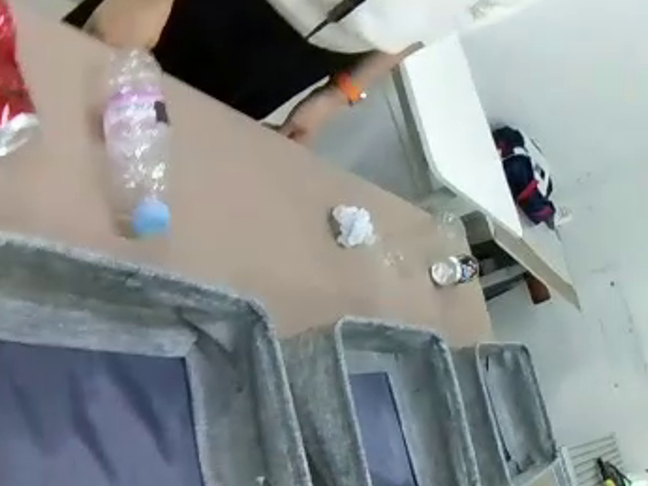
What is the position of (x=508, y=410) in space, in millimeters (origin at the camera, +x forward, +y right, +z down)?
(1129, 318, 291)

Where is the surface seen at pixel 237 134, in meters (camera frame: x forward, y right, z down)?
(0.778, -0.101, -0.126)

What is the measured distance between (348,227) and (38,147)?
45.4cm

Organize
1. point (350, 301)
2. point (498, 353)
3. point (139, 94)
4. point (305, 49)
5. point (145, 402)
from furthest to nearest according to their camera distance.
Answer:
point (498, 353) > point (305, 49) > point (350, 301) > point (139, 94) > point (145, 402)

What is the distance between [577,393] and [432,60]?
2530mm

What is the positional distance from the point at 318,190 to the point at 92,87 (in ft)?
1.220

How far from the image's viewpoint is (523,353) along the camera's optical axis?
1.129 m

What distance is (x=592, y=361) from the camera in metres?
3.558

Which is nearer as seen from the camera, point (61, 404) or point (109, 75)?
point (61, 404)

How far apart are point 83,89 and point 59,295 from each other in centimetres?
21.9

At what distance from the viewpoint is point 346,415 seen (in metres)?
0.584

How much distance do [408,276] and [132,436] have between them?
0.627m

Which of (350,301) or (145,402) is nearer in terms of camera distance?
(145,402)

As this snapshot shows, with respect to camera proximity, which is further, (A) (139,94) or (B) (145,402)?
(A) (139,94)

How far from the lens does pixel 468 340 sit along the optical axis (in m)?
1.161

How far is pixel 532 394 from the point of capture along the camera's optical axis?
1.111 metres

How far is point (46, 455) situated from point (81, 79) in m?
0.335

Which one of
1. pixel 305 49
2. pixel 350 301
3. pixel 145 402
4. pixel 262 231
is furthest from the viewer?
pixel 305 49

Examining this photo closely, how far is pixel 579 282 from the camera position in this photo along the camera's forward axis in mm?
3696

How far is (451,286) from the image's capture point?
1183mm

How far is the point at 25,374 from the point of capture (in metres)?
0.423

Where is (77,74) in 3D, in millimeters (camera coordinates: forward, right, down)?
(584, -226, -156)

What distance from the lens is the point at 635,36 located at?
2550mm
